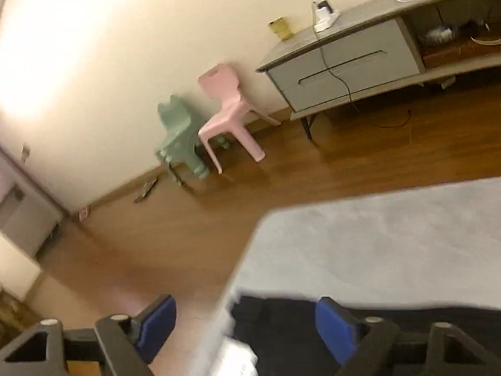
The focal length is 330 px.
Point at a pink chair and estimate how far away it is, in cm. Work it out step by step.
Pixel: (230, 109)
Opposite edges: (197, 137), (252, 105)
Size in pixels = sqrt((252 - 197)^2 + (137 - 105)^2) = 64 px
True size: about 38.0 cm
Distance from the camera = focal length * true size / size in pixels = 330 * 38.0 / 64 = 195.9 cm
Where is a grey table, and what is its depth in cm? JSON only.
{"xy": [435, 238], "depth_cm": 27.5}
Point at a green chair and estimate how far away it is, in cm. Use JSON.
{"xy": [176, 134], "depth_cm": 211.2}
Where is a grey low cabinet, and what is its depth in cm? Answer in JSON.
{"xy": [371, 53], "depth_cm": 102.7}
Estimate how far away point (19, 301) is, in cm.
326.0
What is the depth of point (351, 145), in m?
1.316
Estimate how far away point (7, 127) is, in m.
3.418
